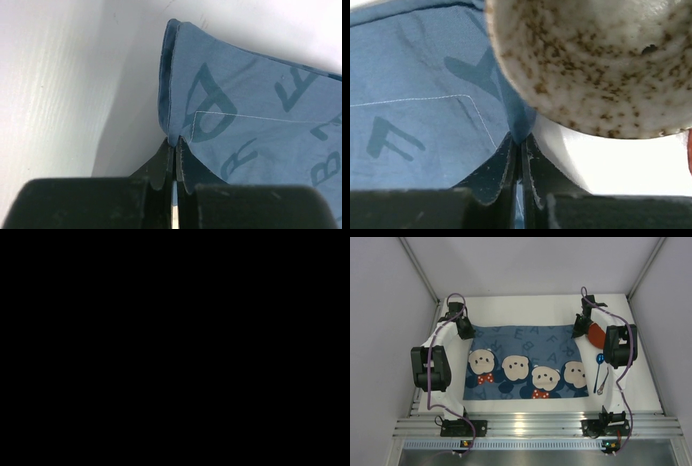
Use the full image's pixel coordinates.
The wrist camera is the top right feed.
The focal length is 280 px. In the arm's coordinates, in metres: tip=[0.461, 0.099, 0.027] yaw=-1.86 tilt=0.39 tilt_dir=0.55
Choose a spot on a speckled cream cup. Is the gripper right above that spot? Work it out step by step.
Speckled cream cup: at (626, 24)
Spot straight below the gripper: (521, 131)
Error right in the picture ≈ 0.042 m
Error up in the picture ≈ 0.067 m
Picture right, in the arm's axes = (cos(yaw), sin(yaw)) = (cos(-1.86), sin(-1.86)) = (-0.285, -0.958)
Picture up, in the arm's axes = (-sin(yaw), cos(yaw)) = (0.958, -0.285)
Move = error right × picture right + error up × picture up = 0.042 × (-0.285, -0.958) + 0.067 × (0.958, -0.285) = (0.052, -0.059) m
Target = tip + move = (0.461, 0.099) + (0.052, -0.059) = (0.513, 0.040) m
Distance to move = √(0.052² + (-0.059)²) = 0.079 m
Lined up (within 0.02 m)? 0.079 ≥ 0.02, so no
